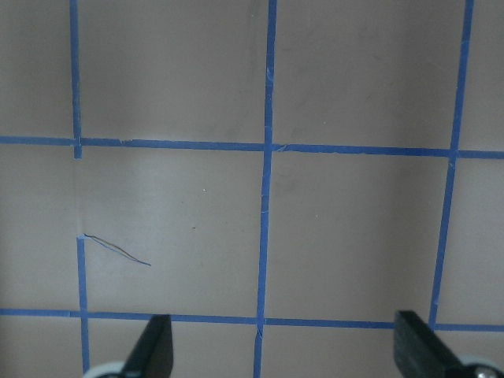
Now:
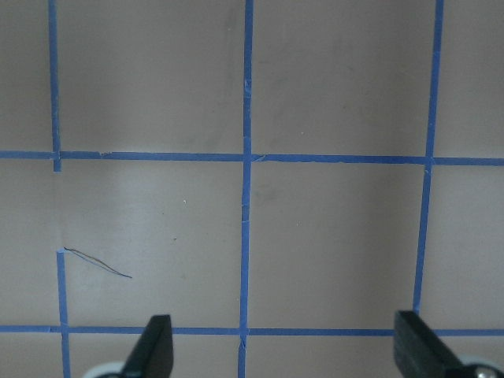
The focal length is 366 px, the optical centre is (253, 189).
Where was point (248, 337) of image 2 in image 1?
[265, 327]
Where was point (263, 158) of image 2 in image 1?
[284, 148]
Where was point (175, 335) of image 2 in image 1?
[192, 324]
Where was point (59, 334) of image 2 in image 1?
[78, 319]
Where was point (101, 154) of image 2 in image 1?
[121, 142]
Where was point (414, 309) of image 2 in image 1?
[432, 303]
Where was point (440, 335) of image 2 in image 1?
[458, 331]
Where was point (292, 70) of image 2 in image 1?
[316, 58]
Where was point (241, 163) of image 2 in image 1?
[261, 153]
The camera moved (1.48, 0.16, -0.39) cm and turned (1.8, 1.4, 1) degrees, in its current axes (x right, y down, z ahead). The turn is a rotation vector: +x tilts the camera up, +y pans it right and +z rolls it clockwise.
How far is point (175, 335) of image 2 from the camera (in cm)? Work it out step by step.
In image 1: (192, 324)
Lens distortion: small
Corrected for the turn = (192, 324) rotated by (-1.8, -1.4, -1) degrees = (184, 339)
Shift in x = 184 − 175 = 9 px, too small to triangulate
Depth by eye ≈ 50.6 cm
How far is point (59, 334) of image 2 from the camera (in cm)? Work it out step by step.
In image 1: (78, 319)
Lens distortion: small
Corrected for the turn = (78, 319) rotated by (-1.8, -1.4, -1) degrees = (67, 337)
Shift in x = 67 − 59 = 8 px, too small to triangulate
Depth by eye ≈ 50.4 cm
